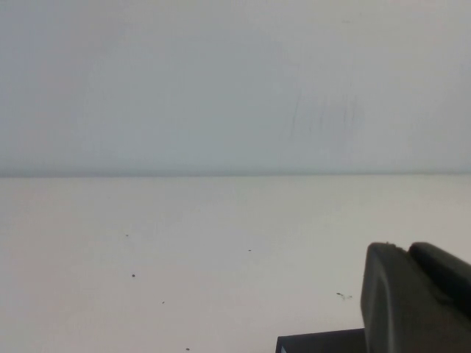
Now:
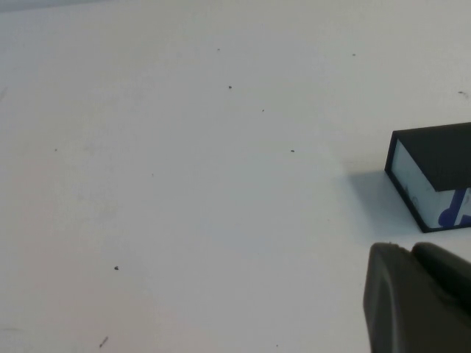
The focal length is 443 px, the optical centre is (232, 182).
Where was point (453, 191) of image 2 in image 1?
out of view
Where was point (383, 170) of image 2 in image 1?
out of view
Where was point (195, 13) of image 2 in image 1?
[113, 205]
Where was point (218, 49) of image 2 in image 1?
[131, 242]
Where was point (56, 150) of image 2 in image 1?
out of view
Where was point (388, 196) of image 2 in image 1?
out of view
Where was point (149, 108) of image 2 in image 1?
[52, 301]
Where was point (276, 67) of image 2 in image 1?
[183, 263]
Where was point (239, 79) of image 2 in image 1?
[148, 273]
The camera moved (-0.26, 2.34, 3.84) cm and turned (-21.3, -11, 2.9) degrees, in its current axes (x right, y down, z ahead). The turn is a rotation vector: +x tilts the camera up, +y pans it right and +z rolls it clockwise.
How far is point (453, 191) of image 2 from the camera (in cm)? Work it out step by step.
In image 1: out of view, so can't triangulate
Estimated depth: about 26.3 cm
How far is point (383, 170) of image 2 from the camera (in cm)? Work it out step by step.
In image 1: out of view, so can't triangulate
Estimated depth: about 33.1 cm
